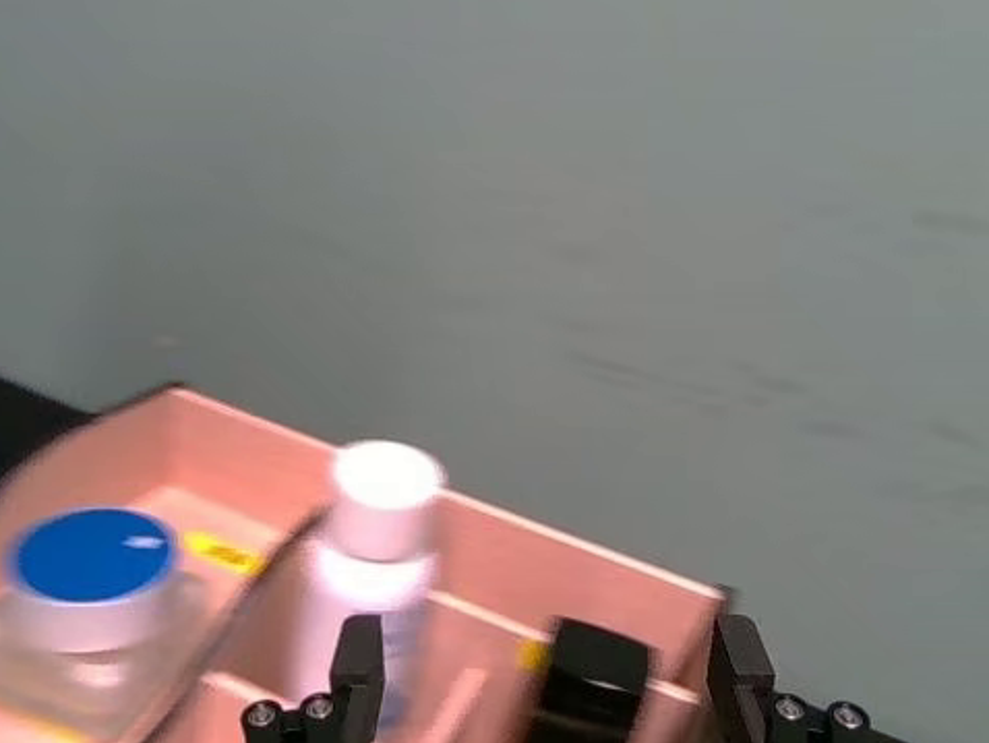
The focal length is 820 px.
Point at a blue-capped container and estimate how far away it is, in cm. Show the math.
Pixel: (90, 626)
Opposite edges: (46, 719), (126, 512)
Size in the image = sqrt((126 - 46)**2 + (719 - 512)**2) = 222 px
True size ~ 7.1 cm
Distance from the camera = focal length * true size / size in the image = 820 * 7.1 / 222 = 26.2 cm
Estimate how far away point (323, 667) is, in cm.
27.1
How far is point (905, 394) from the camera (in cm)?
42.9
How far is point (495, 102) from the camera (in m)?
0.447
